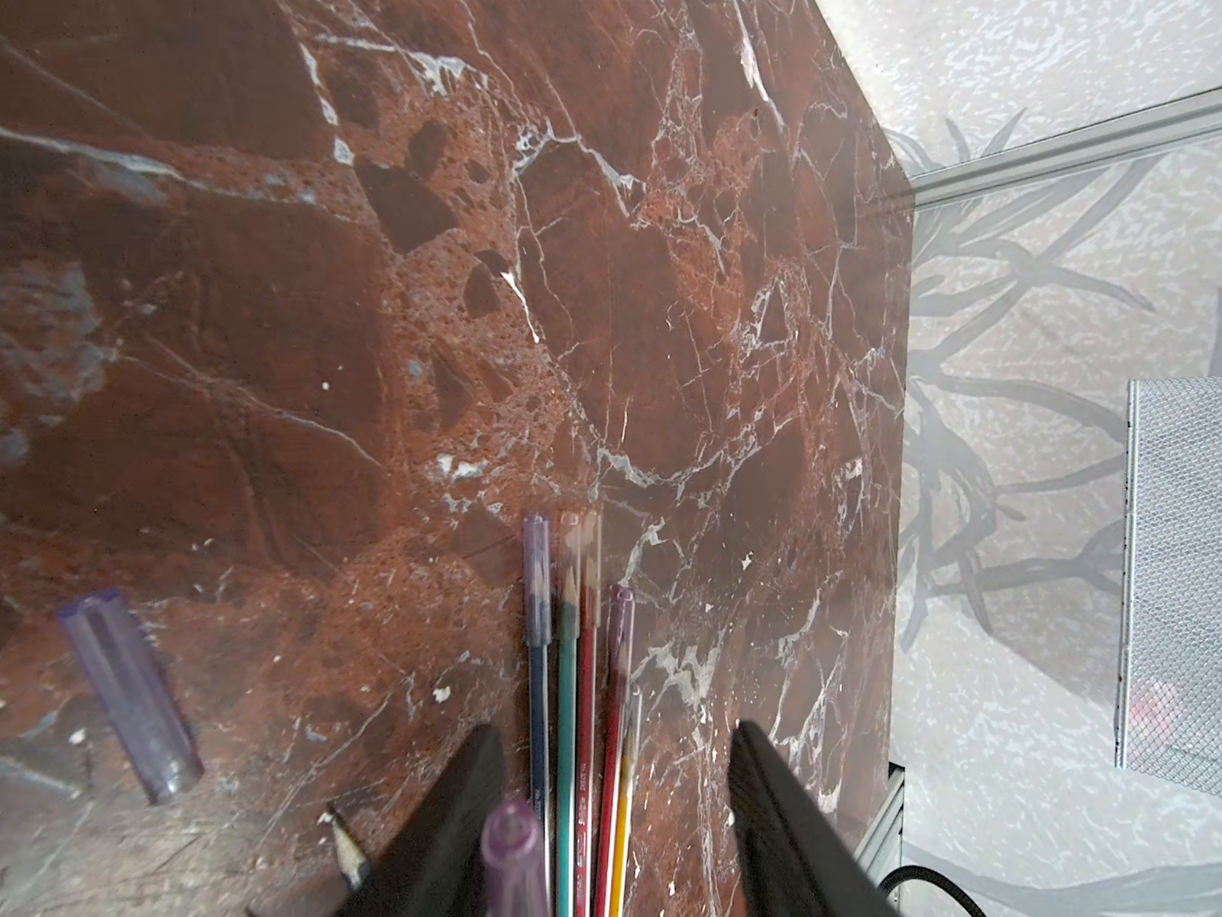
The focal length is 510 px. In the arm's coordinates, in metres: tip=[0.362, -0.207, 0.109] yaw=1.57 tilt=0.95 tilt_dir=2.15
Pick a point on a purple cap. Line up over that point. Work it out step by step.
Purple cap: at (515, 851)
Where the gripper would land: (377, 632)
Error right in the picture ~ -0.023 m (measured parallel to the ground, though from here the point appears right of the landing spot)
Error up in the picture ~ -0.005 m
Picture right, in the arm's axes = (cos(yaw), sin(yaw)) = (cos(1.57), sin(1.57)) = (0.001, 1.000)
Picture up, in the arm's axes = (-sin(yaw), cos(yaw)) = (-1.000, 0.001)
Move = error right * picture right + error up * picture up = -0.023 * (0.001, 1.000) + (-0.005) * (-1.000, 0.001) = (0.005, -0.023) m
New position = tip + move = (0.362, -0.207) + (0.005, -0.023) = (0.367, -0.230) m
Length of the move = sqrt(0.005**2 + (-0.023)**2) = 0.024 m
Already lined up (within 0.02 m)? 0.024 >= 0.02, so no
